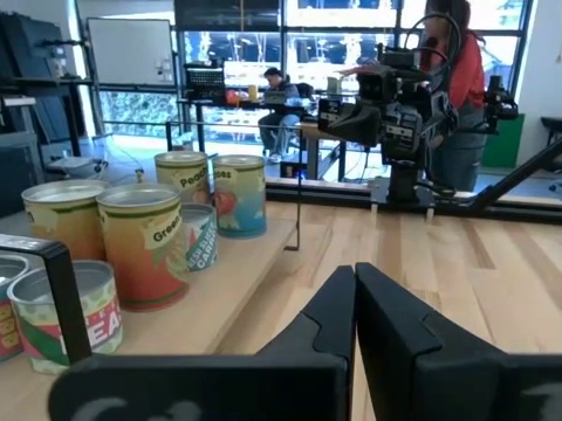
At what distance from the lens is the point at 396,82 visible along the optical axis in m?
0.56

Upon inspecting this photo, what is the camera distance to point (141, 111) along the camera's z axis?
4.57m

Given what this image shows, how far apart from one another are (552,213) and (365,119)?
43.9cm

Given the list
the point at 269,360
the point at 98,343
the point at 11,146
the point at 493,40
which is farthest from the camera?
the point at 493,40

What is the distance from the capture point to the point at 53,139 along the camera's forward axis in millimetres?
3978

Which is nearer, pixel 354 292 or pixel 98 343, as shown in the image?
pixel 354 292

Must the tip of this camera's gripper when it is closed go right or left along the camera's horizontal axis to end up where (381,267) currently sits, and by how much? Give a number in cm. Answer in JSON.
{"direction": "right", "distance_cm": 12.0}

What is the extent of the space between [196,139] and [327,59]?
1677 mm

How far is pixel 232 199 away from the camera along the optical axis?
19.63 inches

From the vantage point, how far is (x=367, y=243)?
1.939ft

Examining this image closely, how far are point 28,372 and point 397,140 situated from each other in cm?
49.5

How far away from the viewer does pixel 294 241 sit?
601 mm

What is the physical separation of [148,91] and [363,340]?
4815 millimetres

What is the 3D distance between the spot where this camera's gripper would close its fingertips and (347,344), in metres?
0.05

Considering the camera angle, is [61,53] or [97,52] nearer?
[61,53]

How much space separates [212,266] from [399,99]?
0.38m

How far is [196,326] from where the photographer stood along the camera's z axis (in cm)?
33.3

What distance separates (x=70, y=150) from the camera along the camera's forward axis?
4.17m

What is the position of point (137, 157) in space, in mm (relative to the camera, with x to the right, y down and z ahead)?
(-1493, -560, 4148)

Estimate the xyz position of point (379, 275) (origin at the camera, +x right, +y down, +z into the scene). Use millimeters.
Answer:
(25, 17, 94)

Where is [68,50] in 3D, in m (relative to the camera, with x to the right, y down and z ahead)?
(-2.172, -1.647, 4.115)

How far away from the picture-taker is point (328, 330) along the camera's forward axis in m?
0.07

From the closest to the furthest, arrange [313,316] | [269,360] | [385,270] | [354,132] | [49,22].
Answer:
[269,360] → [313,316] → [385,270] → [354,132] → [49,22]

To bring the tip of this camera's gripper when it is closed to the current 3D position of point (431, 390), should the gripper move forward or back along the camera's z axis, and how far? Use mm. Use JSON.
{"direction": "back", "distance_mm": 57}

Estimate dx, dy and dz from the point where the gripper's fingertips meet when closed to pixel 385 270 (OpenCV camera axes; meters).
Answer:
(0.124, 0.063, 0.403)

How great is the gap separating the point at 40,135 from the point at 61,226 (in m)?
4.16

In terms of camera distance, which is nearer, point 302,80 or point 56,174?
point 56,174
